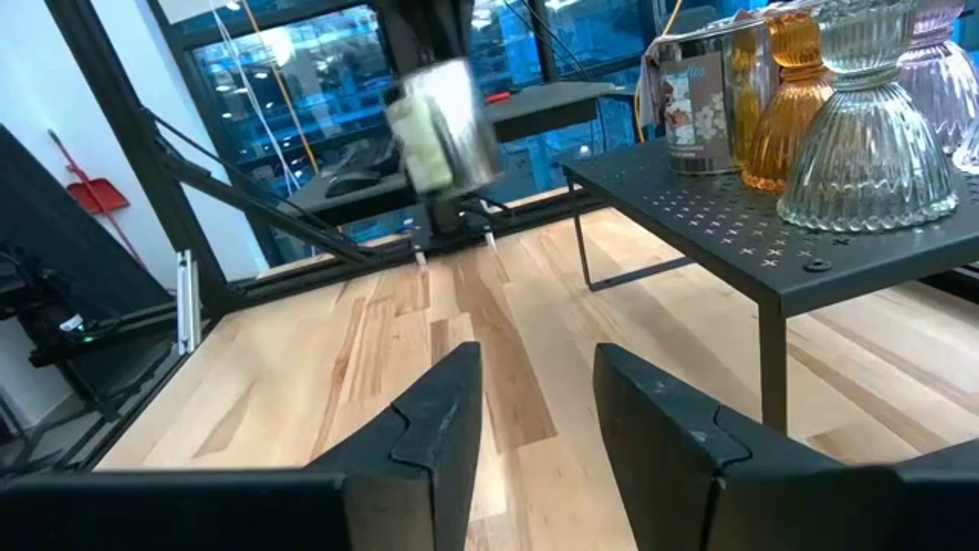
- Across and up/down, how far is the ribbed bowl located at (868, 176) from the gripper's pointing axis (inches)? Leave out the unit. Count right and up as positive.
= [5.6, 0.9]
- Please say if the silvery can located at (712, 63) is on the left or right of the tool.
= right
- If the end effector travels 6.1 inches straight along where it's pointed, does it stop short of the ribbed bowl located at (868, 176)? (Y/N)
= N.
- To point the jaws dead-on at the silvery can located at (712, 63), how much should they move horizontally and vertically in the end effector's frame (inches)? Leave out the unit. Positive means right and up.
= [4.7, 2.8]
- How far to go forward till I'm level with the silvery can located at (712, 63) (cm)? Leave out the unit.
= 23.4
